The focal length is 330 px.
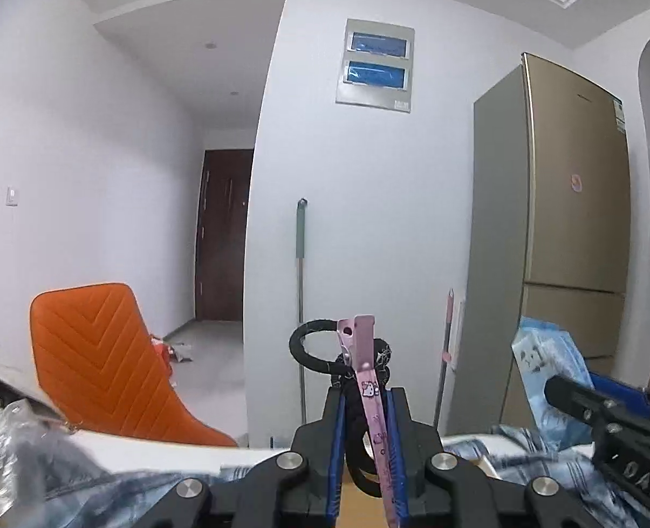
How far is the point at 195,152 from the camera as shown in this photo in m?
3.666

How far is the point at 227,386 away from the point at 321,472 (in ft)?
8.023

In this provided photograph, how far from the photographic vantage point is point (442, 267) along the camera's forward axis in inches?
53.76

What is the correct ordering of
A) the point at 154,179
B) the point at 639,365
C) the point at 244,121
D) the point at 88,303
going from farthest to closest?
the point at 244,121 → the point at 154,179 → the point at 639,365 → the point at 88,303

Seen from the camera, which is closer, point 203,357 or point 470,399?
point 470,399

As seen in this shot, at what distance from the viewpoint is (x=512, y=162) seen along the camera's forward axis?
98.2 cm

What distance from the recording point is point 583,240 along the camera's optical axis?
855 mm

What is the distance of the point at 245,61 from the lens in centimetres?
225.8

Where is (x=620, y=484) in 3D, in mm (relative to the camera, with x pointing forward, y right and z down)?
(60, 102, 73)

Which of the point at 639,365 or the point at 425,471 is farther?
the point at 639,365

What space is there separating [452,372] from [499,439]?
103.2 cm

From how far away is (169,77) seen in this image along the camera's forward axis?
2413 millimetres

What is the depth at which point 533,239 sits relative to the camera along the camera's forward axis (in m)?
0.861

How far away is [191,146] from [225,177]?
1.982 feet

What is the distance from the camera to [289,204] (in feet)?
4.421

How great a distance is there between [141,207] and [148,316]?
99.1 cm

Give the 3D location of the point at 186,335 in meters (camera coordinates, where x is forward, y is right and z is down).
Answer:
(3.400, -1.550, 0.736)

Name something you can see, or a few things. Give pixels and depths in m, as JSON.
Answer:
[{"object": "tall fridge", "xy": [554, 249], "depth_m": 0.859}, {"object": "orange chair", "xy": [101, 363], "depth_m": 0.673}, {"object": "pink hair clip", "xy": [373, 411], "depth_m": 0.096}]
